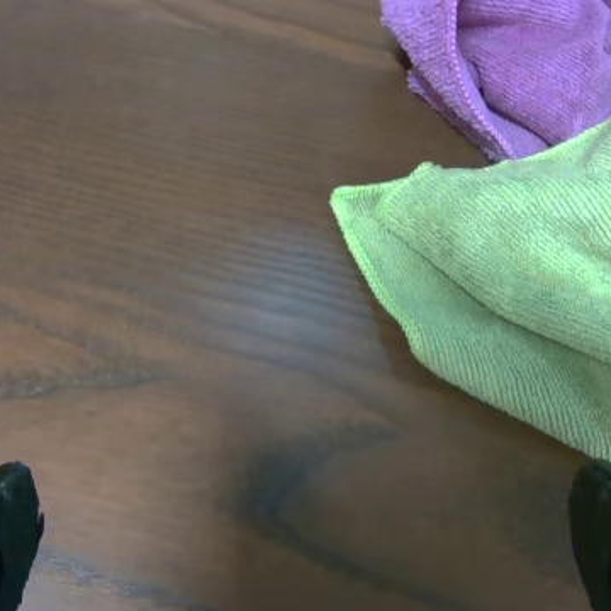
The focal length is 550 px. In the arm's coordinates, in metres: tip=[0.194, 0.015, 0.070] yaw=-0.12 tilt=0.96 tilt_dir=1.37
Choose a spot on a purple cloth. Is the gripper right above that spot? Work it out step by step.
Purple cloth: pixel (528, 68)
Spot straight below the gripper: (263, 554)
Gap right in the picture ≈ 0.106 m
Gap up in the picture ≈ 0.191 m
Picture right, in the arm's axes = (cos(yaw), sin(yaw)) = (cos(-0.12), sin(-0.12)) = (0.993, -0.120)
Picture up, in the arm's axes = (-sin(yaw), cos(yaw)) = (0.120, 0.993)
Move = gap right × picture right + gap up × picture up = 0.106 × (0.993, -0.120) + 0.191 × (0.120, 0.993) = (0.128, 0.177) m
New position = tip + move = (0.194, 0.015) + (0.128, 0.177) = (0.322, 0.192) m
Length of the move = √(0.128² + 0.177²) = 0.218 m
Lined up (within 0.02 m)? 0.218 ≥ 0.02, so no
